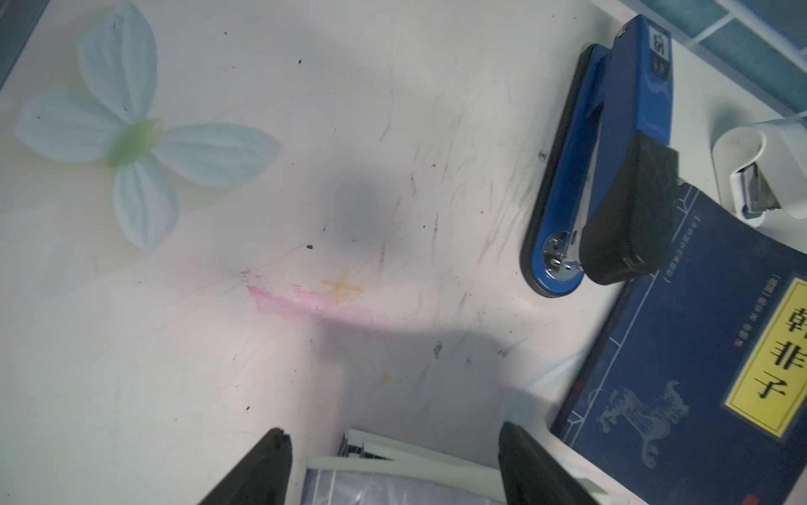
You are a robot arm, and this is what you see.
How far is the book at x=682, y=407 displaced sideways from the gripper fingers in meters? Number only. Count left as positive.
-0.184
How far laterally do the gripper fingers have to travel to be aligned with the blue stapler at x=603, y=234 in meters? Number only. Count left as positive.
-0.096
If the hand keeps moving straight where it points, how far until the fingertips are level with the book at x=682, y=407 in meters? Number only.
0.061
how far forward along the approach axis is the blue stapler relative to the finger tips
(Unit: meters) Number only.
0.060
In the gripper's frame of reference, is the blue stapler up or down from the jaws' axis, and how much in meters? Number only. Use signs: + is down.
-0.043
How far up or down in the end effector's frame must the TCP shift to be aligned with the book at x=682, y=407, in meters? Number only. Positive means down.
0.066
